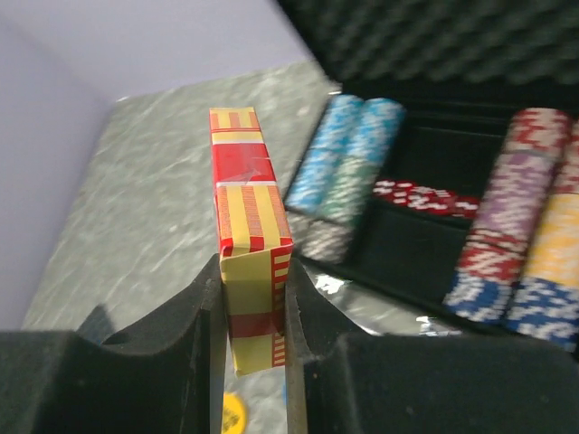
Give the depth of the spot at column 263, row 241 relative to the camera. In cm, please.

The depth is 11.1 cm.

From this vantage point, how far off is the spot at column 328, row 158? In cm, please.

Approximately 42.1 cm.

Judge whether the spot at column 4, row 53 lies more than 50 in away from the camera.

No

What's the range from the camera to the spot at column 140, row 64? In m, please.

The camera is 0.688 m from the spot at column 140, row 64.

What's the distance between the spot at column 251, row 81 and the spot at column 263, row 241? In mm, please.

545 mm or so.

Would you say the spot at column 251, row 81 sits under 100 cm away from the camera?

Yes

